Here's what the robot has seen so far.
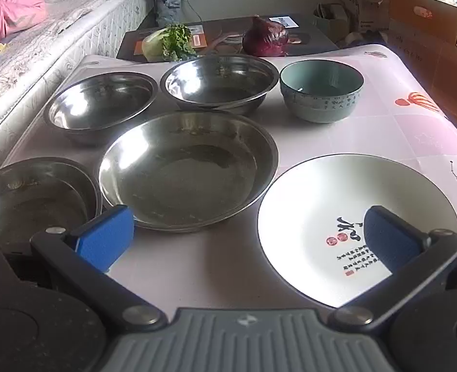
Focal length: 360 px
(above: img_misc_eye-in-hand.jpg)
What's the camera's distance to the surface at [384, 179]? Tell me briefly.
About 36.7 cm.

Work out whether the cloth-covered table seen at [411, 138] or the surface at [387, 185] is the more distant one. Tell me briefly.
The cloth-covered table seen at [411, 138] is more distant.

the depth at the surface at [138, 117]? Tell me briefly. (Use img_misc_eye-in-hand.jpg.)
About 47.5 cm from the camera.

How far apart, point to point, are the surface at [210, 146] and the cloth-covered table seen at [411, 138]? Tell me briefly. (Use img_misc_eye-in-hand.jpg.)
Close to 26.8 cm.

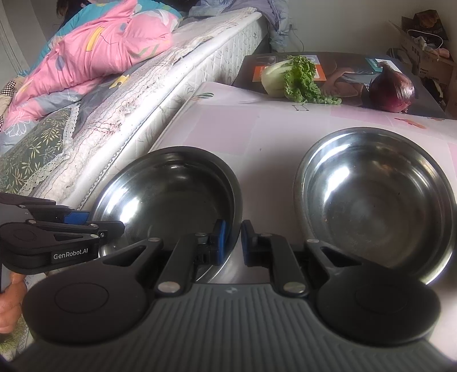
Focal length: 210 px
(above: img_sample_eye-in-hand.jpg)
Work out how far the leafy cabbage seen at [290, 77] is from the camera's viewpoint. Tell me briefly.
Close to 36.7 cm.

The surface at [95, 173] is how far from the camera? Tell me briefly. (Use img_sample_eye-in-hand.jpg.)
About 33.6 cm.

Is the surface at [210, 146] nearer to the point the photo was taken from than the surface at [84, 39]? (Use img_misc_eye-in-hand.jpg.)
yes

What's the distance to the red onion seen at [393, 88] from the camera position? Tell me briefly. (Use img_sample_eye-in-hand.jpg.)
29.1 cm, roughly.

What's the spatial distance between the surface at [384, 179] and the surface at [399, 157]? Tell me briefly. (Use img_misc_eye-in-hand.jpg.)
Around 6.8 cm.

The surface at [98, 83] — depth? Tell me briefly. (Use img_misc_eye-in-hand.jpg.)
I'd say 53.1 cm.

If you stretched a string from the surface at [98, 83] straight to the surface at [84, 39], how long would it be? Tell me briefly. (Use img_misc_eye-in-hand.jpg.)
approx 51.1 cm

